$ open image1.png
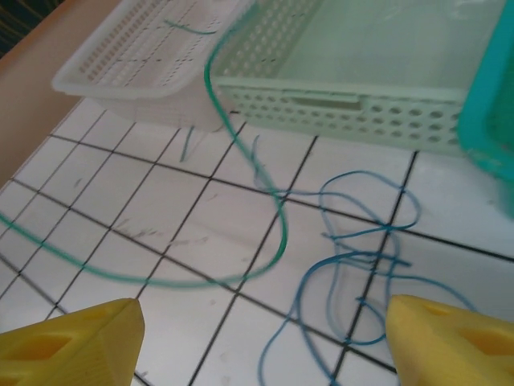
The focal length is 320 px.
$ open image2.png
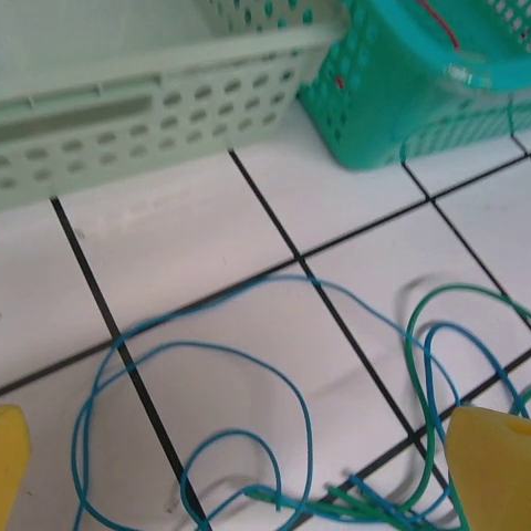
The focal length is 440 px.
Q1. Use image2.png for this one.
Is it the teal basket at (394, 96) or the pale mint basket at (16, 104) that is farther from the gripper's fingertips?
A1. The teal basket

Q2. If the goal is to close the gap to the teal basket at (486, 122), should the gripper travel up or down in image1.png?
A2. Up

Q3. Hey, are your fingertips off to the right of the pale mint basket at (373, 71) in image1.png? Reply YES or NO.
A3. NO

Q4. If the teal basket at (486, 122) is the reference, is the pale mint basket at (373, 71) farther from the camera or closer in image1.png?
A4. Farther

